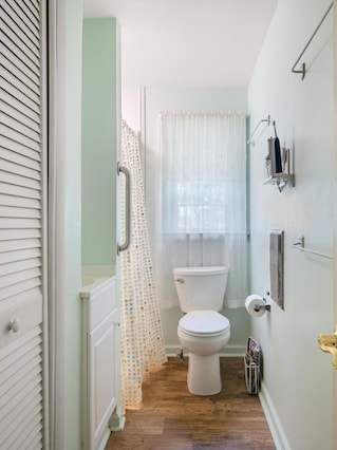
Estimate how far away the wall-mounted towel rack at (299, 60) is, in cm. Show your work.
Edges: (332, 1), (301, 79)
Physical size ≈ 34.9 cm
Apparent size = √((332 − 301)² + (79 − 1)²) = 84 px
Focal length ≈ 300 px
Distance from the camera = focal length × physical size / apparent size = 300 × 34.9 / 84 = 124.6 cm
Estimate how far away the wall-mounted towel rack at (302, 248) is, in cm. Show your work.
Edges: (295, 241), (332, 259)
Physical size ≈ 17.9 cm
Apparent size = √((332 − 295)² + (259 − 241)²) = 41 px
Distance from the camera = focal length × physical size / apparent size = 300 × 17.9 / 41 = 131.0 cm
